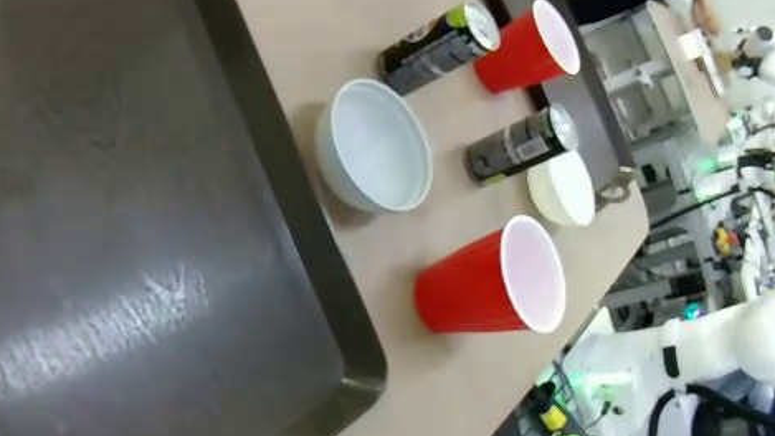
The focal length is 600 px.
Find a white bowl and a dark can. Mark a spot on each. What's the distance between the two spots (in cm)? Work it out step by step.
White bowl: at (374, 151), depth: about 51.9 cm
Dark can: at (465, 32), depth: about 51.5 cm
Difference across the image: about 13.9 cm
Depth difference = 51.9 - 51.5 = 0.4 cm
Total distance = sqrt(difference across the image^2 + depth difference^2) = sqrt(13.9^2 + 0.4^2) = 13.9 cm
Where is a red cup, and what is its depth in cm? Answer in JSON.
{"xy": [539, 52], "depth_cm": 65.0}
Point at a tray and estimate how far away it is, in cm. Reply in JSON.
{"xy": [139, 304], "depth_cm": 36.2}
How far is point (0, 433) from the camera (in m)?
0.275
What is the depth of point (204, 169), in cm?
42.4
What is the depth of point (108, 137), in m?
0.368
